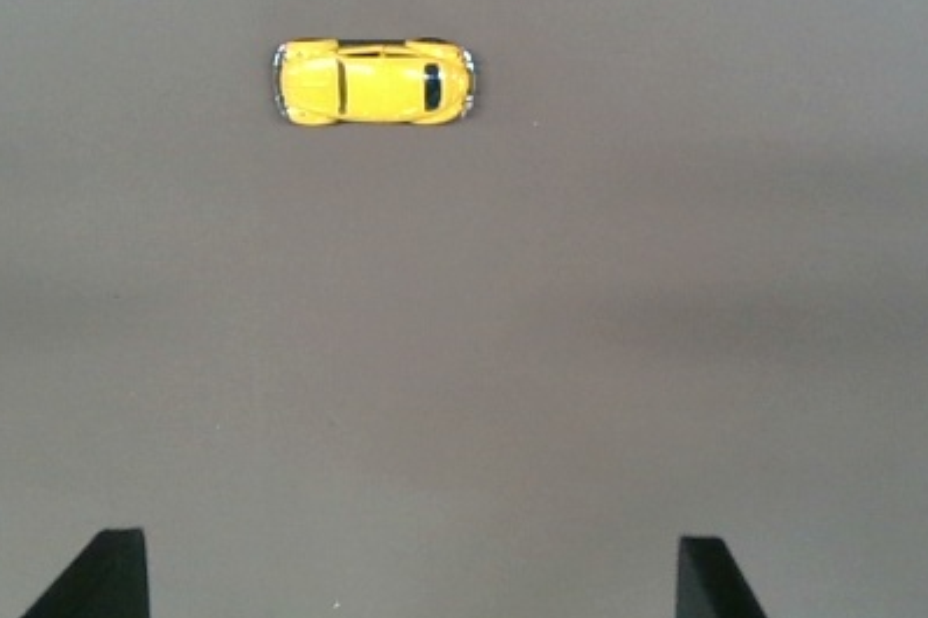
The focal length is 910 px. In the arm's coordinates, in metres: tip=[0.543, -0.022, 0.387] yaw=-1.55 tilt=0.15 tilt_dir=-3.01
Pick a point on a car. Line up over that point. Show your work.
Car: at (418, 82)
Going straight down, the gripper lands at: (443, 158)
Offset right in the picture ≈ -0.012 m
Offset up in the picture ≈ 0.048 m
Picture right, in the arm's axes = (cos(yaw), sin(yaw)) = (cos(-1.55), sin(-1.55)) = (0.021, -1.000)
Picture up, in the arm's axes = (-sin(yaw), cos(yaw)) = (1.000, 0.021)
Move = offset right × picture right + offset up × picture up = -0.012 × (0.021, -1.000) + 0.048 × (1.000, 0.021) = (0.048, 0.013) m
Goal = tip + move = (0.543, -0.022) + (0.048, 0.013) = (0.591, -0.009) m
Length of the move = √(0.048² + 0.013²) = 0.050 m
Lined up to begin with (within 0.02 m)? 0.050 ≥ 0.02, so no
